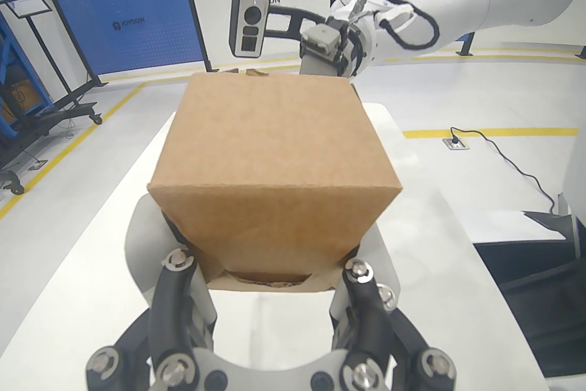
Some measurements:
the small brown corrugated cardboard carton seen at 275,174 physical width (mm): 73
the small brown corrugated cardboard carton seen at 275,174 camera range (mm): 74
